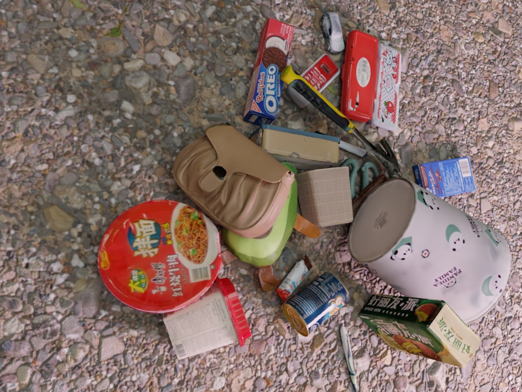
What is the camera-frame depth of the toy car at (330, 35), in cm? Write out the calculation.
Opposite edges: (327, 12), (337, 53)
Physical span across the view ≈ 9.3 cm
Span in the image = sqrt((337 - 327)^2 + (53 - 12)^2) = 42 px
Focal length ≈ 520 px
Distance from the camera = focal length * physical span / span in the image = 520 * 9.3 / 42 = 115.1 cm
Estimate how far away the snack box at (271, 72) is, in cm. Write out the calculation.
Opposite edges: (280, 21), (258, 125)
Physical span across the view ≈ 21.1 cm
Span in the image = sqrt((280 - 258)^2 + (125 - 21)^2) = 106 px
Distance from the camera = focal length * physical span / span in the image = 520 * 21.1 / 106 = 103.5 cm
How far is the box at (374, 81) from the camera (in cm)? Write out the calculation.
Opposite edges: (369, 34), (364, 122)
Physical span across the view ≈ 19.6 cm
Span in the image = sqrt((369 - 364)^2 + (122 - 34)^2) = 88 px
Distance from the camera = focal length * physical span / span in the image = 520 * 19.6 / 88 = 115.8 cm
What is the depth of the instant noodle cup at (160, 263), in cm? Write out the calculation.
Opposite edges: (97, 256), (221, 256)
Physical span across the view ≈ 20.7 cm
Span in the image = 221 - 97 = 124 px
Distance from the camera = focal length * physical span / span in the image = 520 * 20.7 / 124 = 86.8 cm
